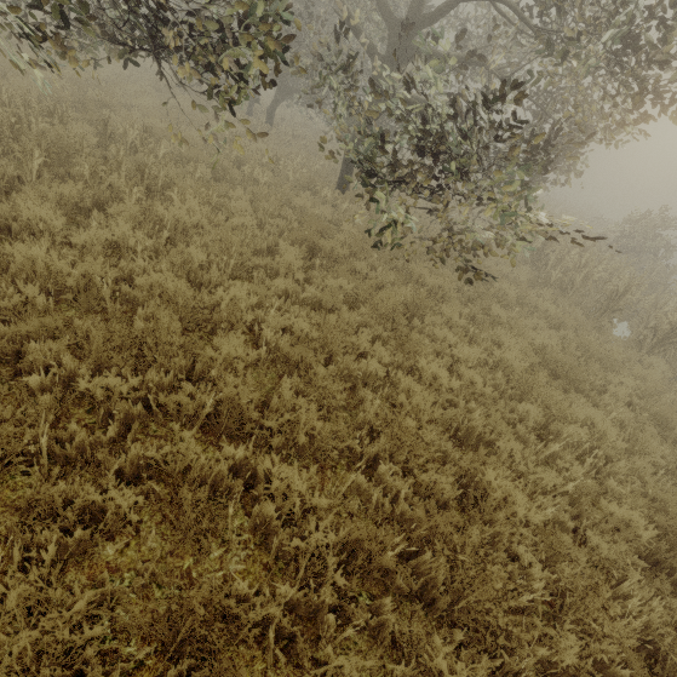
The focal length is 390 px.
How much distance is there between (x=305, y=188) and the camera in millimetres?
11634

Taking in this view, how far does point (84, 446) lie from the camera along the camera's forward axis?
319 cm

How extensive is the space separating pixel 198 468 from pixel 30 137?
6.79 m

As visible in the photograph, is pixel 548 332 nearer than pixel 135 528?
No

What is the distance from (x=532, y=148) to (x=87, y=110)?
33.7ft

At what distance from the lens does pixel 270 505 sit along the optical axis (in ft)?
10.4

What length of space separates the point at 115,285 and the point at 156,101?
11.4 metres

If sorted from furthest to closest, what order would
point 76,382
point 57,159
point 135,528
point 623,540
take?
1. point 57,159
2. point 623,540
3. point 76,382
4. point 135,528

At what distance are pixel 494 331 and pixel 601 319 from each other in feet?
16.8

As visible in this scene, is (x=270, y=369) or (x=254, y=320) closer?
(x=270, y=369)

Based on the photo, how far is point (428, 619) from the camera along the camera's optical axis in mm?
2987

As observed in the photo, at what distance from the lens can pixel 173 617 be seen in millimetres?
2234

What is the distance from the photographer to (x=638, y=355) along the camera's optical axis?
10144 mm

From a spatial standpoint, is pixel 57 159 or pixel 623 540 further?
pixel 57 159

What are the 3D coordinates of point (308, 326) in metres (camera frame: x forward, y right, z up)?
(5.24, -0.40, 0.15)

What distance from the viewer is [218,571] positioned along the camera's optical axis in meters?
2.89

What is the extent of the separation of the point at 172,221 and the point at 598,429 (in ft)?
24.6

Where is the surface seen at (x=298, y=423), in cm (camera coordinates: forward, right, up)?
(409, -42, -91)

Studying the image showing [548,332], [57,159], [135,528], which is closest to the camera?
[135,528]

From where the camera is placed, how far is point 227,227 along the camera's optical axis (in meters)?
7.05

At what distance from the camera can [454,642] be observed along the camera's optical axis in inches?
112

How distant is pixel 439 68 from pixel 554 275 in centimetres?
859

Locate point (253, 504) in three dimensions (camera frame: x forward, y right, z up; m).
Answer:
(3.40, -0.75, -1.49)
